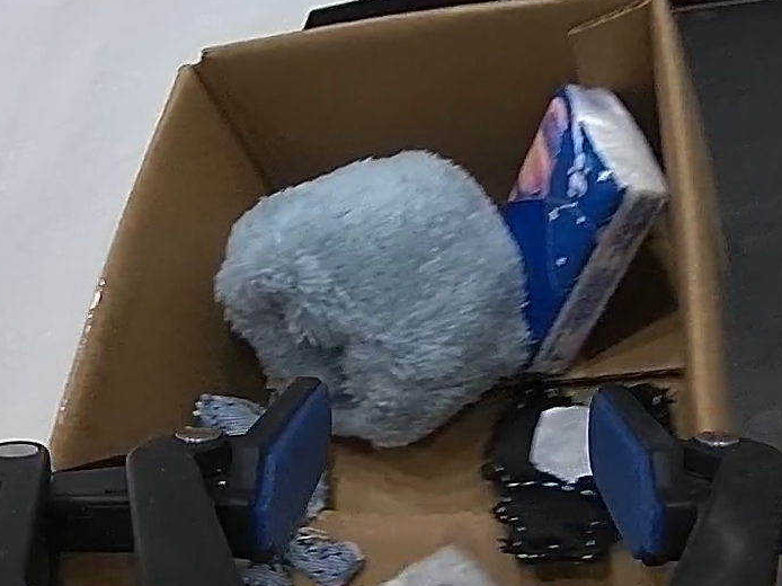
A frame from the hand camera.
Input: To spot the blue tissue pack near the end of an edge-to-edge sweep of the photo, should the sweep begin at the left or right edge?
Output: left
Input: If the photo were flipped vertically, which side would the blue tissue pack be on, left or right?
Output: right
